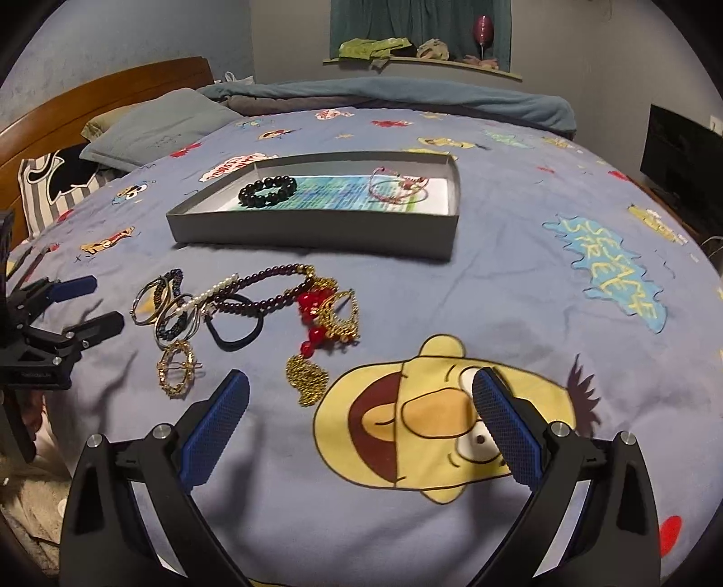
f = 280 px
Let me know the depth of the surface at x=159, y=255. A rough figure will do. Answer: Roughly 25 centimeters
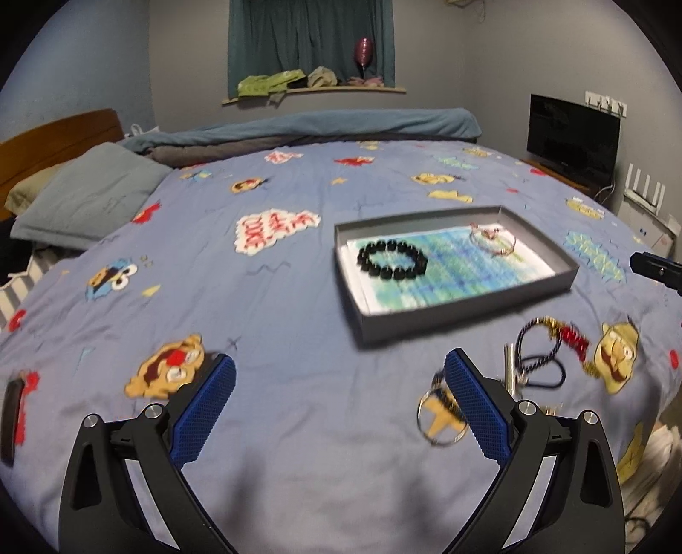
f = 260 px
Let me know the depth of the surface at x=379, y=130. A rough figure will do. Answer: Roughly 107 centimeters
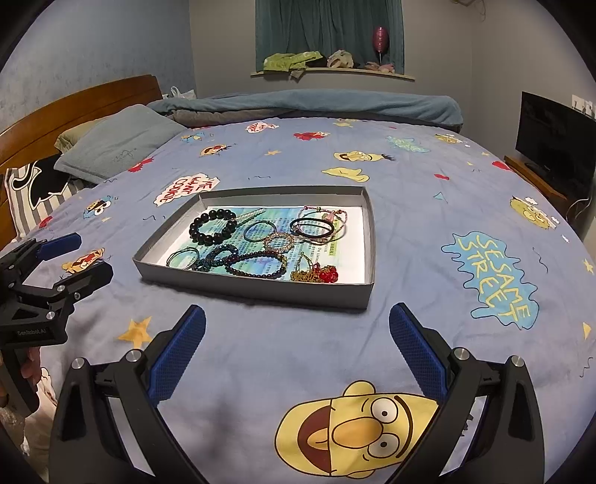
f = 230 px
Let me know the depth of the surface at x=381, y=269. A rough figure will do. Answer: Roughly 24 centimeters
